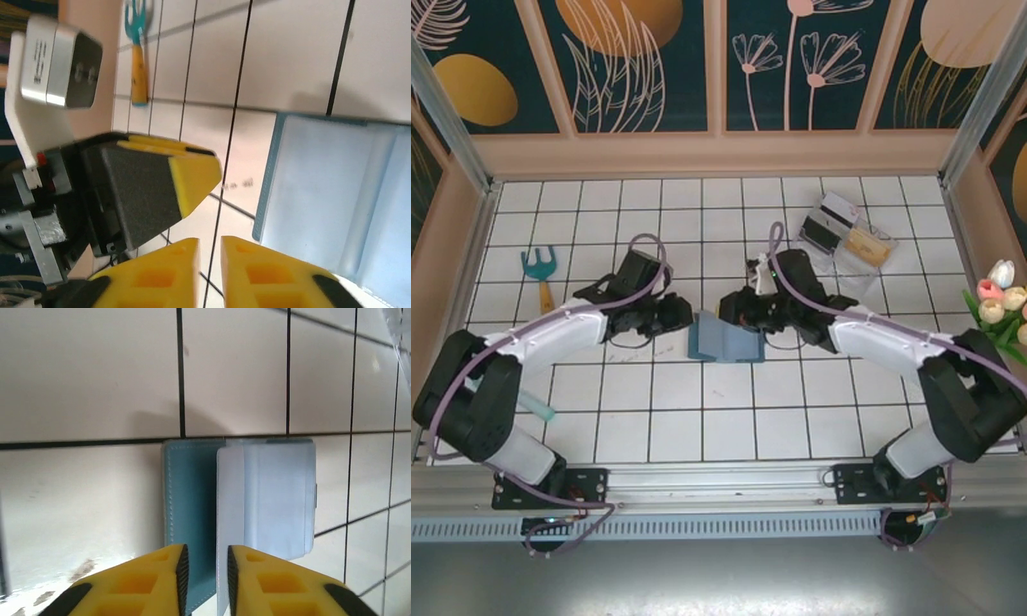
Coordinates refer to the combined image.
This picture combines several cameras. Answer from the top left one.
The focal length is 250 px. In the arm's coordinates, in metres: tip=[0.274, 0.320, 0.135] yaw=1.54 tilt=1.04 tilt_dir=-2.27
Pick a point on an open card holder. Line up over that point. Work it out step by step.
Open card holder: pixel (340, 192)
Where the gripper would land: (351, 219)
Error right in the picture ≈ -0.006 m
Error up in the picture ≈ 0.017 m
Picture right, in the arm's axes = (cos(yaw), sin(yaw)) = (cos(1.54), sin(1.54)) = (0.031, 1.000)
Picture up, in the arm's axes = (-sin(yaw), cos(yaw)) = (-1.000, 0.031)
Move = error right × picture right + error up × picture up = -0.006 × (0.031, 1.000) + 0.017 × (-1.000, 0.031) = (-0.017, -0.005) m
Target = tip + move = (0.274, 0.320) + (-0.017, -0.005) = (0.257, 0.315) m
Length of the move = √((-0.017)² + (-0.005)²) = 0.018 m
Lined up to begin with (within 0.02 m)? 0.018 < 0.02, so yes
